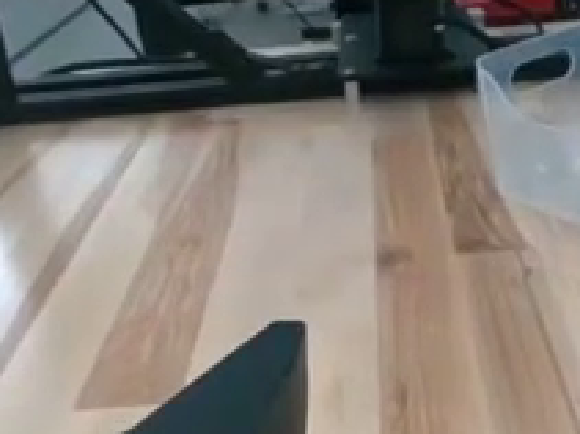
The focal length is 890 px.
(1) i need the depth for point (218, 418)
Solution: That's 80 mm.
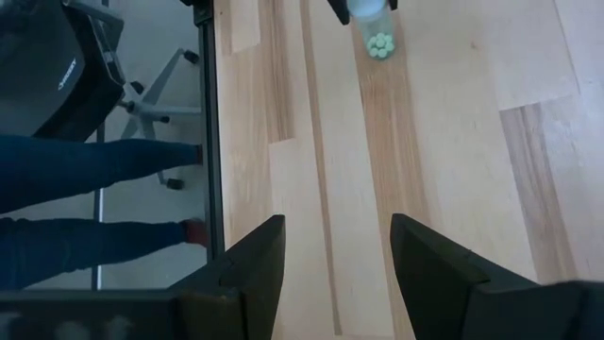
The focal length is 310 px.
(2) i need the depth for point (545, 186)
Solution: That's 186 mm.
